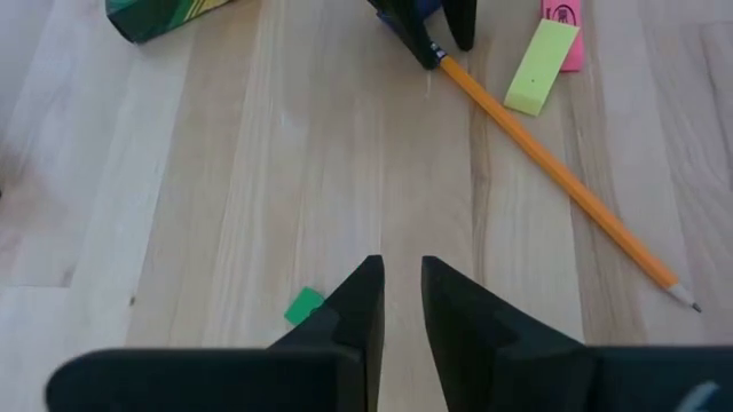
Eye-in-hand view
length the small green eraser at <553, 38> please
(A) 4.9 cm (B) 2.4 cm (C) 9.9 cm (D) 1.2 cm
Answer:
A
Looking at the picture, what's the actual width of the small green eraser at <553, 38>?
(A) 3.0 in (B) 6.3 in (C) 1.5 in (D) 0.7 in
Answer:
D
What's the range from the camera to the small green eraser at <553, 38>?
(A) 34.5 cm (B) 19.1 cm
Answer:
B
